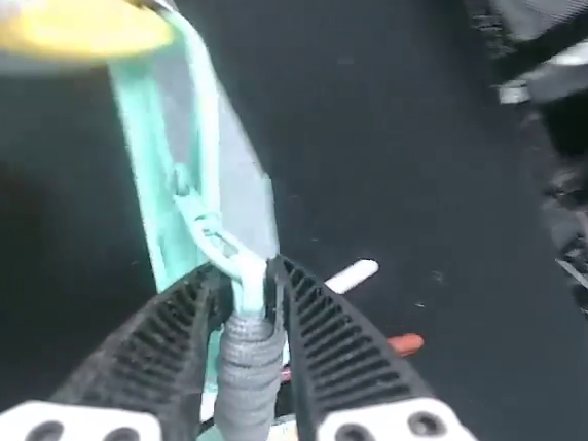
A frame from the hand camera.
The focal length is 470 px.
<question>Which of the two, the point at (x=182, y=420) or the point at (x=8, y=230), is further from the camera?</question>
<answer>point at (x=8, y=230)</answer>
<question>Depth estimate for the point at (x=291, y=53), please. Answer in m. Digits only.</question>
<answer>0.406</answer>
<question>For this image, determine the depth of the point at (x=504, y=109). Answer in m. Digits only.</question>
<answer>0.511</answer>
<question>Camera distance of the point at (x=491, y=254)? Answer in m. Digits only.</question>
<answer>0.461</answer>
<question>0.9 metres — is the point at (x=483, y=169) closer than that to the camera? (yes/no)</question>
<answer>yes</answer>
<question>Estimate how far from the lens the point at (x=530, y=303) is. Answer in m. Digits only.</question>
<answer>0.469</answer>
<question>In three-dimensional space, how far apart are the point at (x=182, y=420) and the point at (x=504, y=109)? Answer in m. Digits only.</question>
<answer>0.517</answer>
